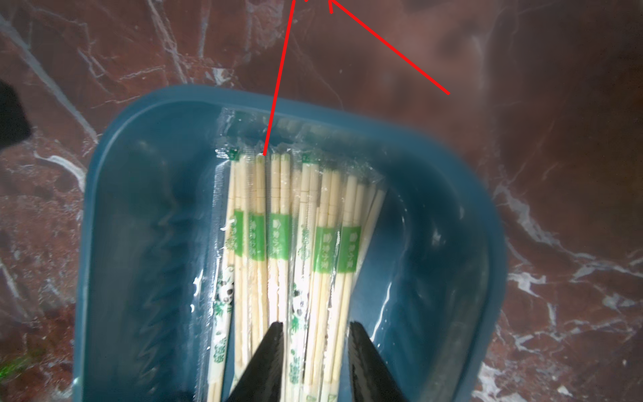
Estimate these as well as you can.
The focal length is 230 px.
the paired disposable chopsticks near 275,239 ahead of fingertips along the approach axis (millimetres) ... 54
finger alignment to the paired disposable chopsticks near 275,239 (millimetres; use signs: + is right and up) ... (-27, 4)
